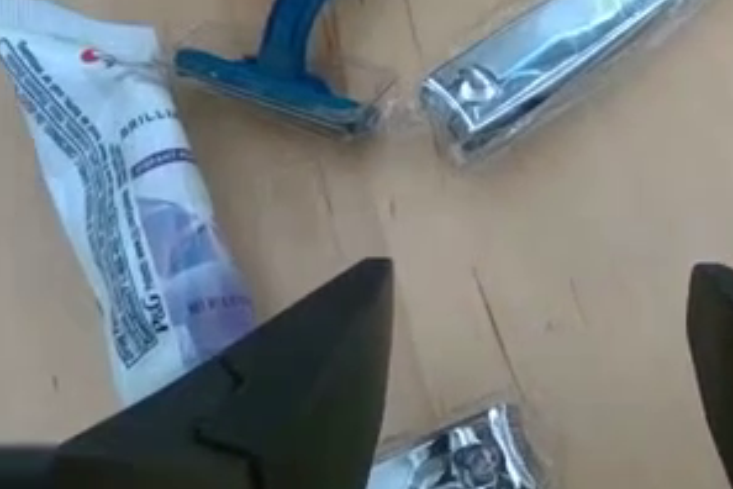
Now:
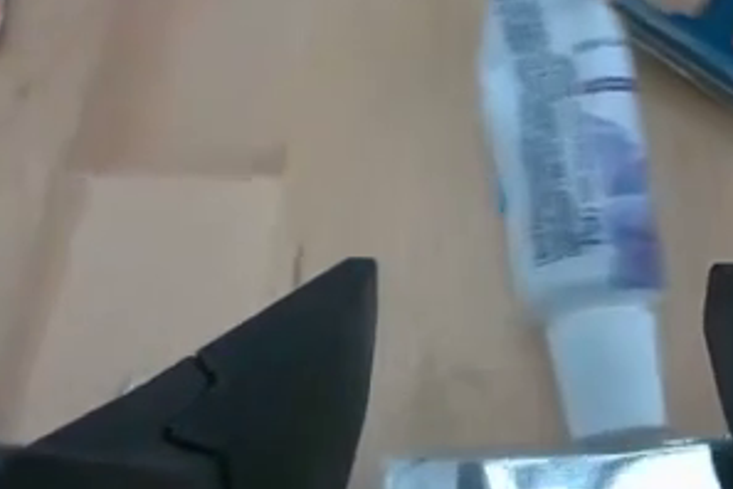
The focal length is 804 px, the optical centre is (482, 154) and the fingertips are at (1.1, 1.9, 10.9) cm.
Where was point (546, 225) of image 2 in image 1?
[123, 326]
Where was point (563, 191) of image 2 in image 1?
[128, 285]
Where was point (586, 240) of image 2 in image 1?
[157, 329]
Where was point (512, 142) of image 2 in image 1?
[87, 247]
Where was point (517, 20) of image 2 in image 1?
[59, 124]
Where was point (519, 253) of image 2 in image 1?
[114, 360]
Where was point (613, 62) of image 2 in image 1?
[157, 137]
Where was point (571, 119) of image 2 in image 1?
[126, 208]
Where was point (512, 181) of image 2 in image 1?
[97, 288]
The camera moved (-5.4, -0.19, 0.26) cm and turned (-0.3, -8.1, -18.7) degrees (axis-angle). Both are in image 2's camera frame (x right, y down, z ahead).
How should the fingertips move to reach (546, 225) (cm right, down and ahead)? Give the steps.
Match in image 1: (123, 326)
Lens distortion: small
Without the rotation = (123, 326) rotated by (0.3, 8.1, 18.7) degrees = (218, 213)
Parallax in x = 218 - 546 = -328 px
Pixels from centre = 218 - 482 = -264 px
Depth = (focal length * move right - pixels from centre * move ahead) / parallax = (804 * (-5.4) - (-264) * 0.26) / (-328) = (-4341.6 - (-68.64)) / (-328) = -4272.96 / (-328) = 13.0 cm
Right of the camera = (x - centre x) * depth / focal length = (546 - 482) * 13.0 / 804 = 1.0 cm
Down from the camera = (y - centre y) * depth / focal length = (225 - 154) * 13.0 / 804 = 1.1 cm
From the fingertips = (right, down, depth) - fingertips = (1.0, 1.1, 13.0) - (1.1, 1.9, 10.9) = (-0.1, -0.8, 2.1) cm
Would the fingertips close on that exact spot? no
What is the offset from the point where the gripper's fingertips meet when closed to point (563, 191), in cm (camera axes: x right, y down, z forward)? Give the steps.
Match in image 1: (128, 285)
Lens distortion: small
Without the rotation = (128, 285) rotated by (0.3, 8.1, 18.7) degrees = (234, 178)
Parallax in x = 234 - 563 = -329 px
Pixels from centre = 234 - 482 = -248 px
Depth = (focal length * move right - pixels from centre * move ahead) / parallax = (804 * (-5.4) - (-248) * 0.26) / (-329) = (-4341.6 - (-64.48)) / (-329) = -4277.12 / (-329) = 13.0 cm
Right of the camera = (x - centre x) * depth / focal length = (563 - 482) * 13.0 / 804 = 1.3 cm
Down from the camera = (y - centre y) * depth / focal length = (191 - 154) * 13.0 / 804 = 0.6 cm
From the fingertips = (right, down, depth) - fingertips = (1.3, 0.6, 13.0) - (1.1, 1.9, 10.9) = (0.2, -1.3, 2.1) cm
Would the fingertips close on that exact spot? no
